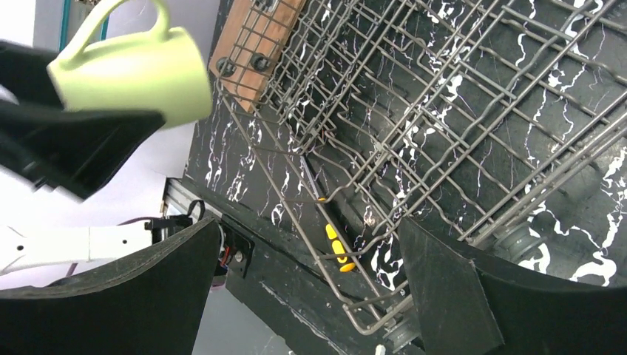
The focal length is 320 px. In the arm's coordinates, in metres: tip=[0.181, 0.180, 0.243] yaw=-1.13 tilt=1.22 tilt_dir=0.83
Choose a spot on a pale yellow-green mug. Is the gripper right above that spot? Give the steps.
Pale yellow-green mug: at (137, 70)
Going straight down, the gripper lands at: (472, 227)
Offset right in the picture ≈ -0.136 m
Offset up in the picture ≈ 0.115 m
Picture right, in the arm's axes = (cos(yaw), sin(yaw)) = (cos(-1.13), sin(-1.13)) = (0.427, -0.904)
Picture up, in the arm's axes = (-sin(yaw), cos(yaw)) = (0.904, 0.427)
Move = offset right * picture right + offset up * picture up = -0.136 * (0.427, -0.904) + 0.115 * (0.904, 0.427) = (0.046, 0.172) m
Goal = tip + move = (0.181, 0.180) + (0.046, 0.172) = (0.227, 0.352) m
Length of the move = sqrt(0.046^2 + 0.172^2) = 0.178 m
Lined up (within 0.02 m)? 0.178 >= 0.02, so no
